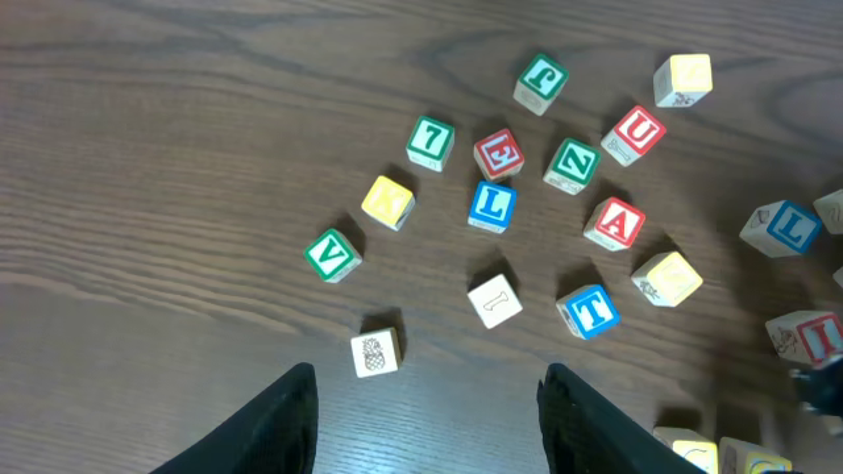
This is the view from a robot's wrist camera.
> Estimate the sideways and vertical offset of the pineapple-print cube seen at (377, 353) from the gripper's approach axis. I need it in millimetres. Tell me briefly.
Shift 34 mm left and 142 mm down.
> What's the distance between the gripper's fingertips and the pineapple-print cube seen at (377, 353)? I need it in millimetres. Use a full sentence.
The separation between the fingertips and the pineapple-print cube seen at (377, 353) measures 227 mm.
